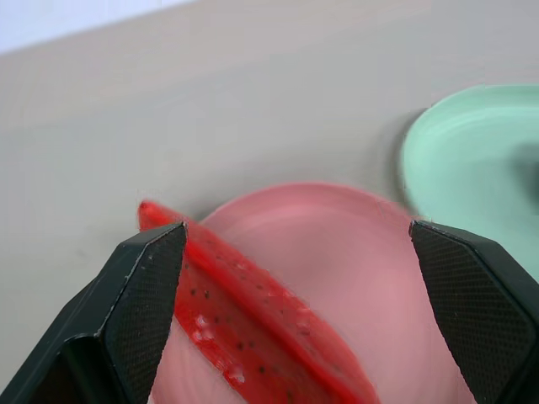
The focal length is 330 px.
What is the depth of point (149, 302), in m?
0.073
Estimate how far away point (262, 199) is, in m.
0.263
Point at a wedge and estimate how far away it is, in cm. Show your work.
Location: (252, 311)
Opposite edges: (207, 358), (279, 283)
Size in pixels = sqrt((279 - 207)^2 + (358 - 283)^2) = 104 px
True size ≈ 6.2 cm
Distance from the camera = focal length * true size / size in pixels = 330 * 6.2 / 104 = 19.7 cm
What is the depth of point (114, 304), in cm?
6.1
